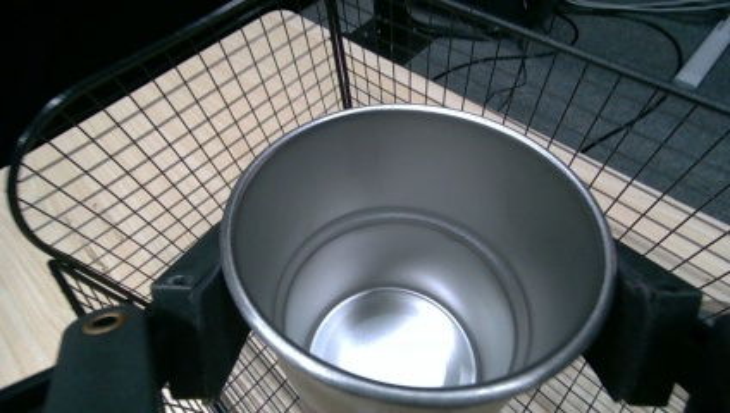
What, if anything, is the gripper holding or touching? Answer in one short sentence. The gripper is holding a metal cup.
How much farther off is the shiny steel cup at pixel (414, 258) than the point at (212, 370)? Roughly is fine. 6 centimeters
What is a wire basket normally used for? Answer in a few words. Holding or storing things
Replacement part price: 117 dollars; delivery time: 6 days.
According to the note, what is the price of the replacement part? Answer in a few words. 117 dollars
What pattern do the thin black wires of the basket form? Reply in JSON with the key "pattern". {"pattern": "grid"}
